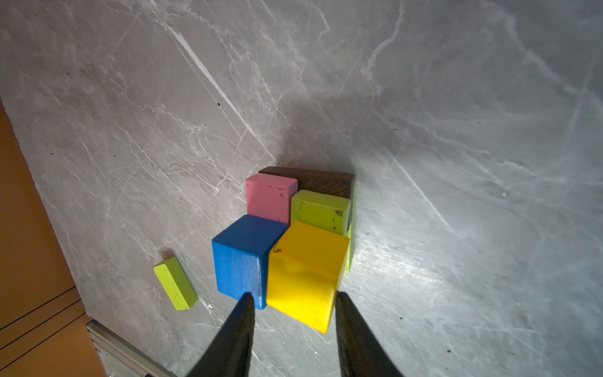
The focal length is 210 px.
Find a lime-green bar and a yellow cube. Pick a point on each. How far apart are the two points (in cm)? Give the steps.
Lime-green bar: pixel (174, 281), depth: about 25.0 cm
Yellow cube: pixel (308, 252), depth: about 9.0 cm
Offset in the image plane: about 16.9 cm
Depth offset = 25.0 - 9.0 = 16.0 cm
Distance = sqrt(offset in the image plane^2 + depth offset^2) = sqrt(16.9^2 + 16.0^2) = 23.3 cm
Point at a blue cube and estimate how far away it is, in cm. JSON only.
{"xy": [243, 244], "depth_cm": 10.2}
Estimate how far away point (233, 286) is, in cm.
10.7
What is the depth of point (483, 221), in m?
0.120
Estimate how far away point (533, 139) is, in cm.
10.3
